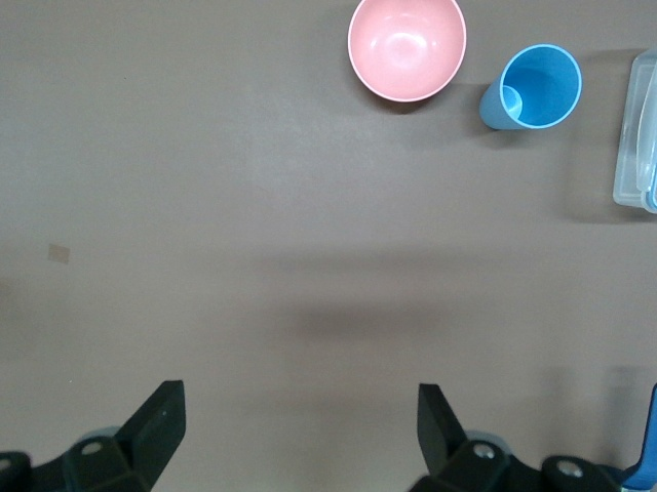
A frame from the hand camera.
Camera-to-surface at column 494, row 141 range (meters)? The camera is 0.517 m from the surface at column 494, row 141.
How far is the surface at column 615, row 477 from me, looking through this camera (meters)? Looks like 0.541 m.
What distance separates the surface at column 87, row 57 from the camera (meters)? Roughly 0.516 m.
Depth estimate for the surface at column 32, row 256, please. In meters, please. It's about 0.559 m away.
